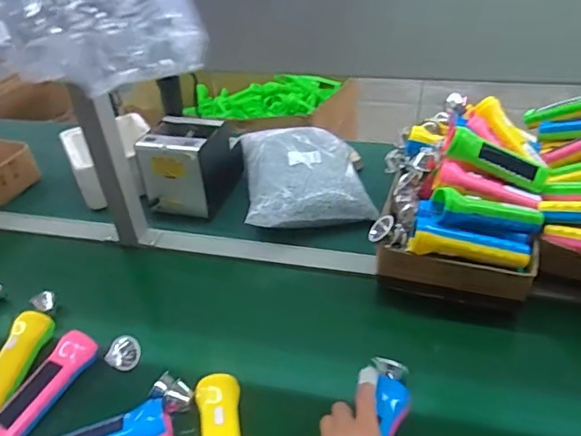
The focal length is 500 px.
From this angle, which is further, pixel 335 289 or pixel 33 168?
pixel 33 168

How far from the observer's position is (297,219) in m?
0.83

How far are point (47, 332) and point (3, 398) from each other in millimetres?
108

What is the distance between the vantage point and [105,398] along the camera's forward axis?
2.172ft

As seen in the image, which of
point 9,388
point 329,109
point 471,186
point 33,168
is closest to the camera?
point 9,388

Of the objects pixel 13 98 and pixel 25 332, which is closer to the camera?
pixel 25 332

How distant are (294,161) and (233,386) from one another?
441 millimetres

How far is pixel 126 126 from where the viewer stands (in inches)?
43.17

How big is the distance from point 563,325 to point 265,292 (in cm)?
50.2

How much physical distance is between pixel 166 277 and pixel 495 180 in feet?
1.97

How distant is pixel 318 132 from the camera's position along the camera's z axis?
1.02 metres

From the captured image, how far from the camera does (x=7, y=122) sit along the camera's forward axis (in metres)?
1.33

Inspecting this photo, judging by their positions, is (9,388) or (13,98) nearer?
(9,388)

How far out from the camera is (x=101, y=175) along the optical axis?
81.6 cm

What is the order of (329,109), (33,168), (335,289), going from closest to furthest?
(335,289) < (33,168) < (329,109)

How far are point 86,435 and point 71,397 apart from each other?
90 millimetres

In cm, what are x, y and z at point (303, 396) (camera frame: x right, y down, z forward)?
(2.5, 33.9, 95.2)

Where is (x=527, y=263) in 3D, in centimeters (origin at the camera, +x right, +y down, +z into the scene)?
(31.7, 6.0, 67.2)

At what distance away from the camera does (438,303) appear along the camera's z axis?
781mm

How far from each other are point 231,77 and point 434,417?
1.36 metres

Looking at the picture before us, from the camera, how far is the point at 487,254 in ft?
2.21

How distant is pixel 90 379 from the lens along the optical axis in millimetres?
662

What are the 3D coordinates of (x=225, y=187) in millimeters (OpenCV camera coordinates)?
(-125, -59, 967)
